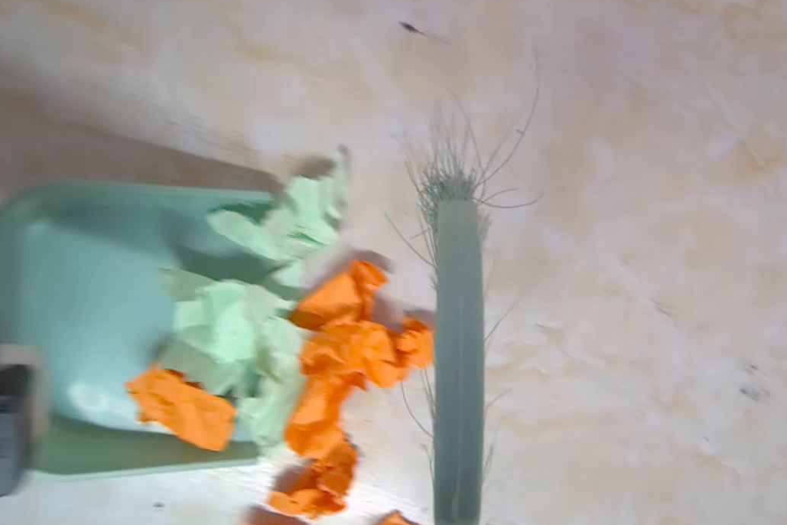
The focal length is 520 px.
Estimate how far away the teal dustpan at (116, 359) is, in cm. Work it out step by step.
Actual size ≈ 14.6 cm
Edge pixels: (110, 473), (127, 185)
Size in pixels = √((127 − 110)² + (473 − 185)²) = 289 px
Distance from the camera = focal length × actual size / size in pixels = 520 × 14.6 / 289 = 26.3 cm
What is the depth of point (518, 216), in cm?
32.1
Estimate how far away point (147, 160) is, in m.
0.279
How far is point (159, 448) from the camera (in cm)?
28.7
